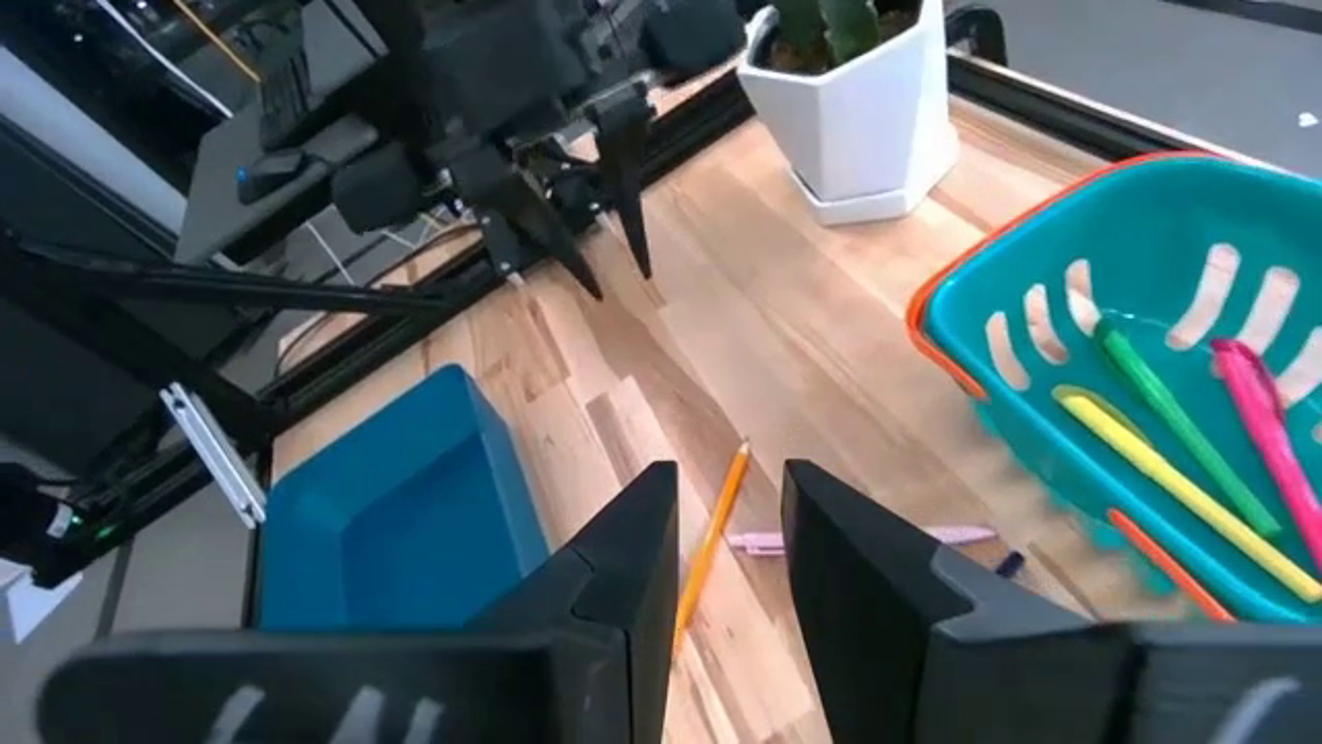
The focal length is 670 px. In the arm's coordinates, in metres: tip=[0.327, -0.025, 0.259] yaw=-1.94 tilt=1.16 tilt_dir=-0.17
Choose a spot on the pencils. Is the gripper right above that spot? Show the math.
Pencils: at (721, 525)
Spot straight below the gripper: below the picture
Error right in the picture ≈ -0.100 m
Error up in the picture ≈ 0.156 m
Picture right, in the arm's axes = (cos(yaw), sin(yaw)) = (cos(-1.94), sin(-1.94)) = (-0.361, -0.933)
Picture up, in the arm's axes = (-sin(yaw), cos(yaw)) = (0.933, -0.361)
Move = error right · picture right + error up · picture up = -0.100 · (-0.361, -0.933) + 0.156 · (0.933, -0.361) = (0.182, 0.037) m
New position = tip + move = (0.327, -0.025) + (0.182, 0.037) = (0.509, 0.012) m
Distance to move = √(0.182² + 0.037²) = 0.186 m
Lined up (within 0.02 m)? 0.186 ≥ 0.02, so no
